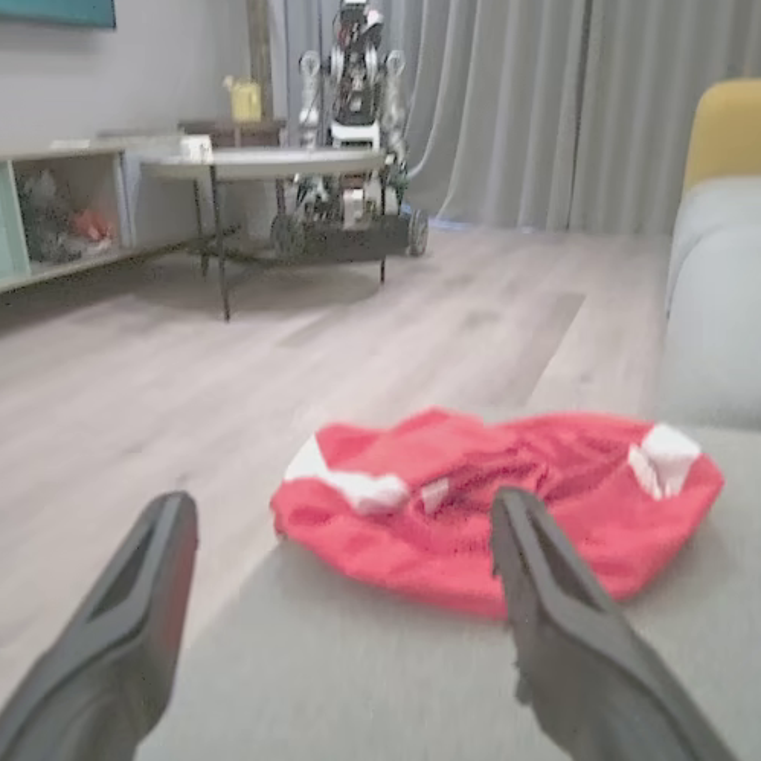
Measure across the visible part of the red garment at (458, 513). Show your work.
Real span ≈ 22.8 cm
Edge pixels: (271, 508), (700, 520)
Apparent span = √((700 - 271)² + (520 - 508)²) = 429 px
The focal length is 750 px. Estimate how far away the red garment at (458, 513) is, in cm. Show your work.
Distance from the camera = focal length · real span / apparent span = 750 · 22.8 / 429 = 39.9 cm
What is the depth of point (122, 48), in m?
2.904
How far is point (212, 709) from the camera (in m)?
0.339
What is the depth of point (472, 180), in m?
3.991
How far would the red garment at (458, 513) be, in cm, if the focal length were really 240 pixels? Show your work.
Distance from the camera = focal length · real span / apparent span = 240 · 22.8 / 429 = 12.8 cm
